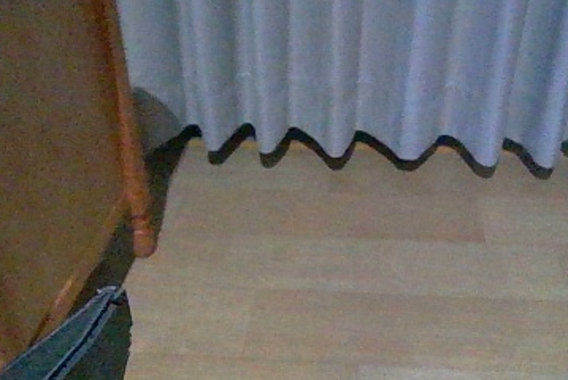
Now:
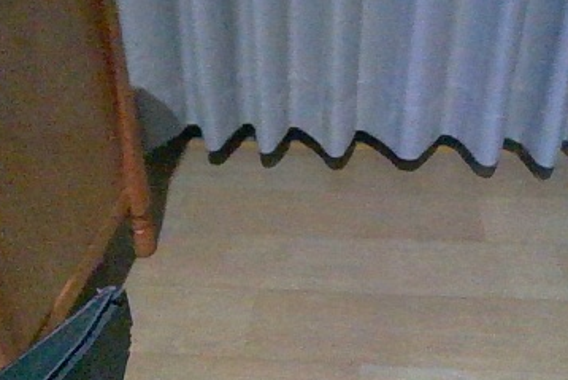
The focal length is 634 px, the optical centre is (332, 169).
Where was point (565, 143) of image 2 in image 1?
[565, 144]
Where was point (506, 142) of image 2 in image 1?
[506, 142]
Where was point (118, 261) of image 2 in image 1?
[117, 261]
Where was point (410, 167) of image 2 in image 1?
[409, 167]
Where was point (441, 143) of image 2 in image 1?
[441, 143]
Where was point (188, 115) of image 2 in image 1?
[187, 114]
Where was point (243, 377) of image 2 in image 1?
[243, 377]
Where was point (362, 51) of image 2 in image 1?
[362, 51]
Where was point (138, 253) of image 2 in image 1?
[138, 253]
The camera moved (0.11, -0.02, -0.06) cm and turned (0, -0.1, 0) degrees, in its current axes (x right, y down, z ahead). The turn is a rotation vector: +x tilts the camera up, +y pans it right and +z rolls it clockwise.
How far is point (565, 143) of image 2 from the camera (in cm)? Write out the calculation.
In image 1: (565, 144)
Lens distortion: small
With the camera's turn undone = (565, 144) rotated by (0, 0.1, 0) degrees = (566, 144)
Disparity in x = 566 − 565 = 1 px, too small to triangulate
Depth by eye ≈ 118.8 cm
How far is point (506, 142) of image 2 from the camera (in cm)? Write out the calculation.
In image 1: (506, 142)
Lens distortion: small
With the camera's turn undone = (506, 142) rotated by (0, 0.1, 0) degrees = (507, 142)
Disparity in x = 507 − 506 = 1 px, too small to triangulate
Depth by eye ≈ 121.0 cm
